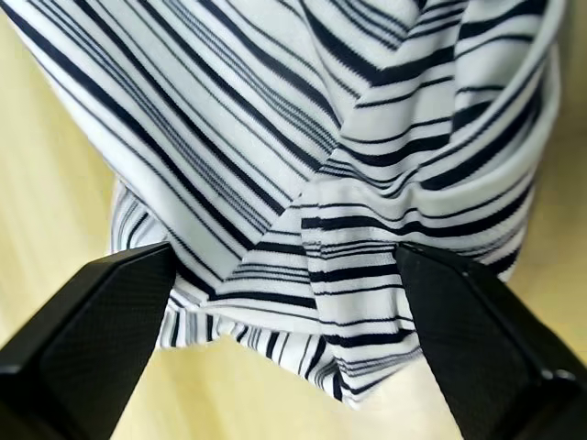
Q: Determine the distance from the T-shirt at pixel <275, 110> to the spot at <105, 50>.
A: 0.063 m
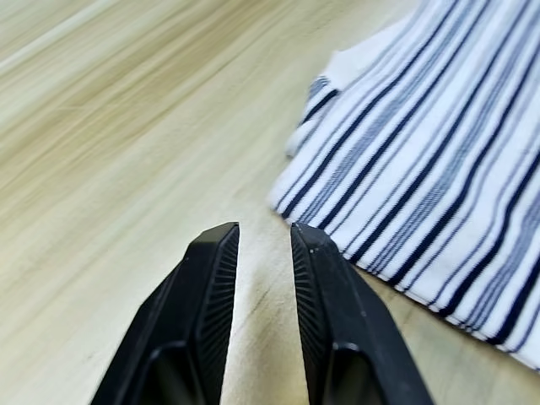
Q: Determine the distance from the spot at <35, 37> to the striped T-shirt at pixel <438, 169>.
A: 0.324 m
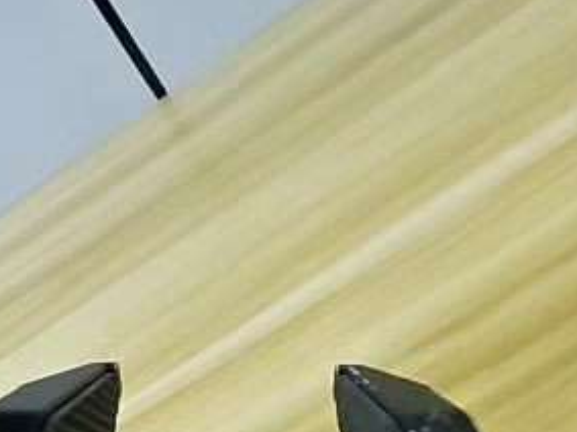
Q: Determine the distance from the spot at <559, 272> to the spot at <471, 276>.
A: 0.030 m
